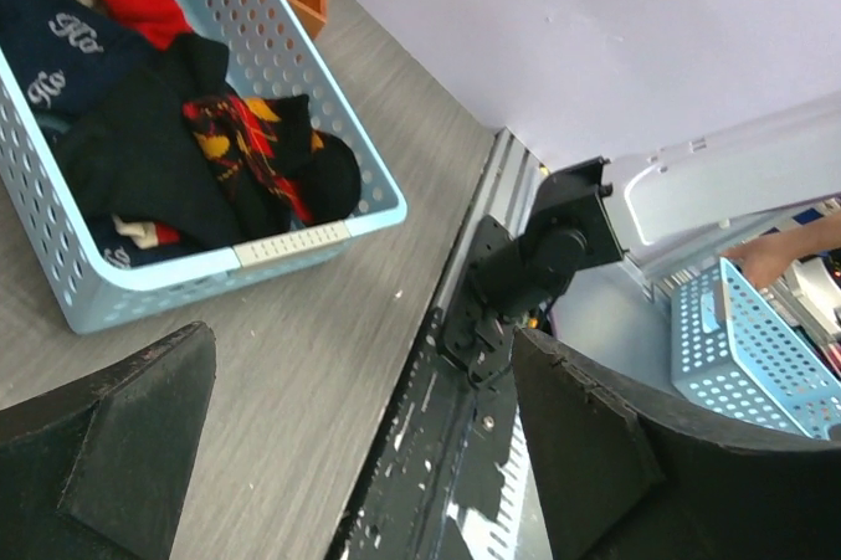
Distance between end-effector fingertips and the sock at pixel <139, 1>?
a: 0.558 meters
b: 0.951 meters
c: 0.327 meters
Answer: c
How much more forward travel do the fingers need to be level with the blue basket at pixel <234, 3>?
a: 0.219 meters
b: 0.352 meters
c: 0.085 meters
d: 0.137 meters
Answer: b
How far is the blue basket at pixel <234, 3> laterally from where the fingertips are?
a: 0.106 meters left
b: 0.106 meters right
Answer: a
